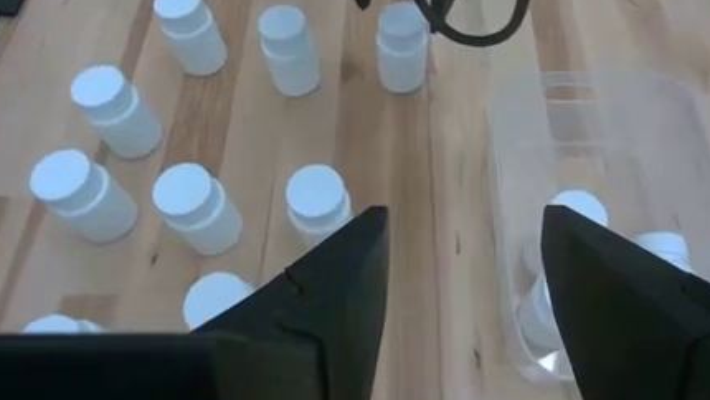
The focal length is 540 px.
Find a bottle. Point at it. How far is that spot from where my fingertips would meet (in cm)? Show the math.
Where the fingertips would meet: at (468, 225), depth ~ 10.9 cm
Bottle: at (75, 187), depth ~ 32.8 cm
Forward = object depth - fingertip depth = 32.8 - 10.9 = 21.9 cm
Right of the fingertips ~ -22.0 cm
Down from the fingertips ~ 1.5 cm
Distance = sqrt(forward**2 + right**2 + down**2) = sqrt(21.9**2 + (-22.0)**2 + 1.5**2) = 31.1 cm
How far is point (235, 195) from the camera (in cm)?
40.3
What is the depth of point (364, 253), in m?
0.081
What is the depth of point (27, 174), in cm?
40.9
